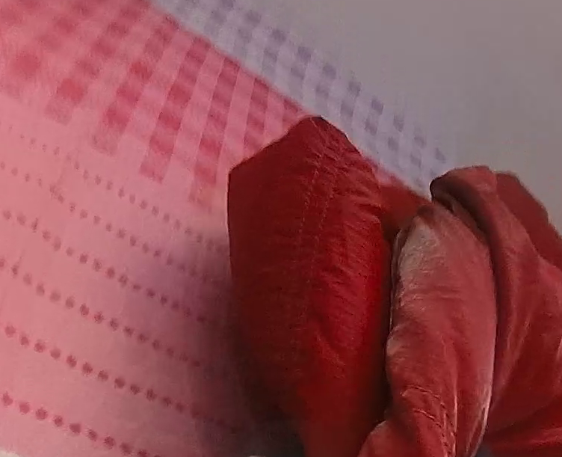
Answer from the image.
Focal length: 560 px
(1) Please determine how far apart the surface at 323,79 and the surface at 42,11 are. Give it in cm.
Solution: 23.3
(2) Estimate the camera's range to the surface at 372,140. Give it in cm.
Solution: 42.5
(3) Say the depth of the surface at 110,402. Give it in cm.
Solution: 15.8
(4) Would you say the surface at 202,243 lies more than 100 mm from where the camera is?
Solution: Yes
